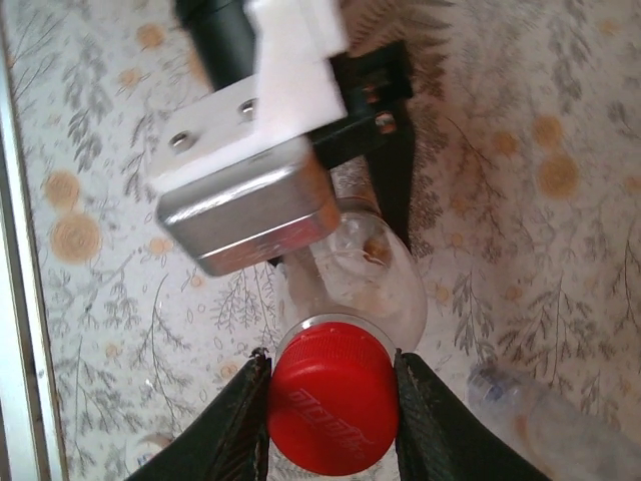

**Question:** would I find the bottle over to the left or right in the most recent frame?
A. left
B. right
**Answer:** B.

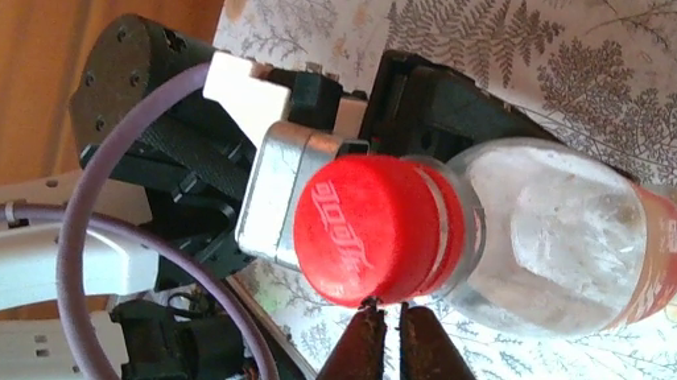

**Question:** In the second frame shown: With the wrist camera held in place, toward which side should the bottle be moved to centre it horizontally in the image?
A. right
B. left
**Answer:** B.

